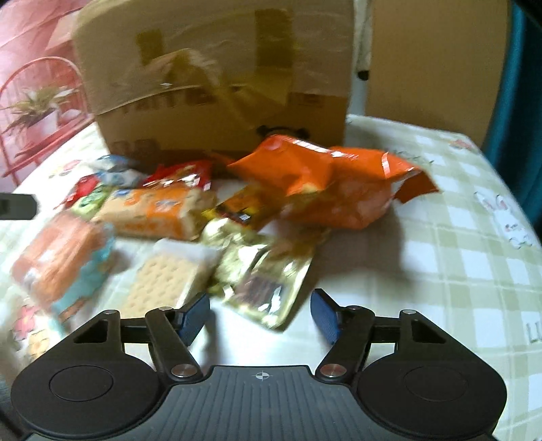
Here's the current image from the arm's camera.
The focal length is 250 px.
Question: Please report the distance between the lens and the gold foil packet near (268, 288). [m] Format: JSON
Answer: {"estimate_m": 0.174}

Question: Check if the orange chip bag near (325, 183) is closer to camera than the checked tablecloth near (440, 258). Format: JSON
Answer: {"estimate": true}

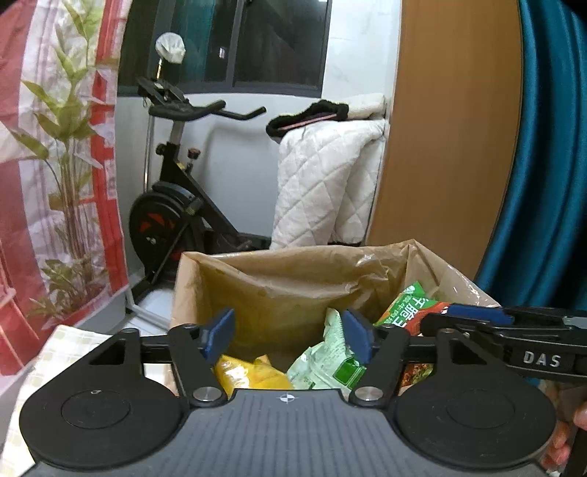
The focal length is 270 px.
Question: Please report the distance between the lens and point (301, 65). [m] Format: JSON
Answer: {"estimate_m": 1.139}

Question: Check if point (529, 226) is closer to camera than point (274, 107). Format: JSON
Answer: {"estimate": true}

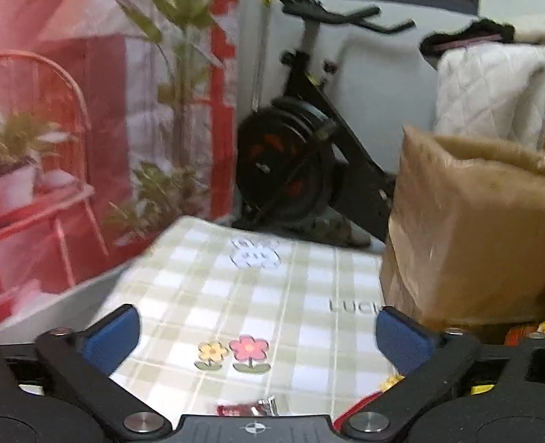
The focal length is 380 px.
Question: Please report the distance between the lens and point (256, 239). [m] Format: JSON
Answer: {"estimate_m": 0.618}

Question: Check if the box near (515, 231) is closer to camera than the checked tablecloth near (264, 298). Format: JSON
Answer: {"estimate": true}

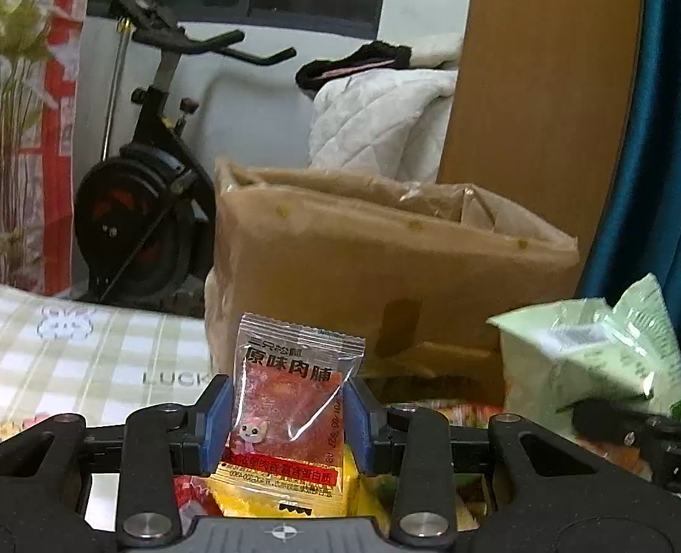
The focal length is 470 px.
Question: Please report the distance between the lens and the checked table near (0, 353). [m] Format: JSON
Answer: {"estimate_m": 0.418}

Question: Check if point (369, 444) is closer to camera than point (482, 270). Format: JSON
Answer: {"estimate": true}

